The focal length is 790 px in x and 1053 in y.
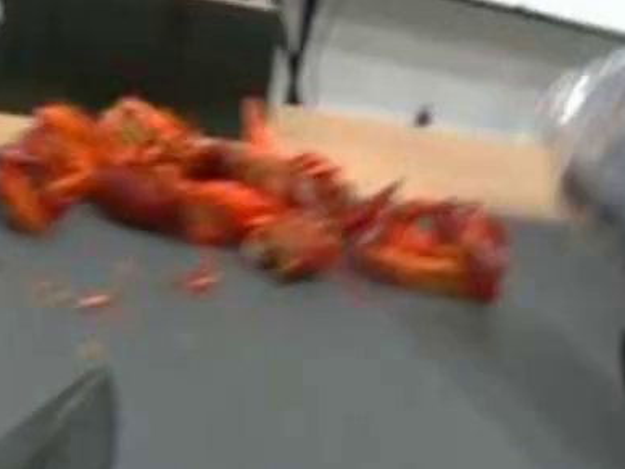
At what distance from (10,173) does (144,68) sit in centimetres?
21.1

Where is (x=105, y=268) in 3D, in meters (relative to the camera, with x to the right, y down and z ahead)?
(-0.093, 0.012, 0.353)

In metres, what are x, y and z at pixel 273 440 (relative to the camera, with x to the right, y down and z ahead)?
(-0.013, 0.052, 0.261)

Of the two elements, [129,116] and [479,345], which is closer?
[479,345]

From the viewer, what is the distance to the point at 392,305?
38.5 centimetres

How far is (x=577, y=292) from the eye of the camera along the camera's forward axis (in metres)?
0.461

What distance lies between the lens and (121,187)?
0.402 meters

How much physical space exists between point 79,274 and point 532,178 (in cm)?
47.7

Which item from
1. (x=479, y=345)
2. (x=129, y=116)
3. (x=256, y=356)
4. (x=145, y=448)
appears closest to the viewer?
(x=145, y=448)

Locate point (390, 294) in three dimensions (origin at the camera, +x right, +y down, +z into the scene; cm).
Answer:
(4.0, 2.3, 39.7)

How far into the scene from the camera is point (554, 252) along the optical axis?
1.716 feet

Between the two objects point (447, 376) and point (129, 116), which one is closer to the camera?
point (447, 376)

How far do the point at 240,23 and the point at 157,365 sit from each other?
1.089ft

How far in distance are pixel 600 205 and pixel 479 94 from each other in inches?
111.19

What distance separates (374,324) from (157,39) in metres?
0.280

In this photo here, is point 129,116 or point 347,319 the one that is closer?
point 347,319

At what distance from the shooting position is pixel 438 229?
1.384ft

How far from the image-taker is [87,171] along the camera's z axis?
16.34 inches

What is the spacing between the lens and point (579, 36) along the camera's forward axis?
3133 mm

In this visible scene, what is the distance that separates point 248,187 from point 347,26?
245.8 cm

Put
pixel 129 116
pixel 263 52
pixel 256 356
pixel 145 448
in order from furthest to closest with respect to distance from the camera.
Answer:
pixel 263 52, pixel 129 116, pixel 256 356, pixel 145 448

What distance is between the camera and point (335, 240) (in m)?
0.393

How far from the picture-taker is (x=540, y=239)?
537mm
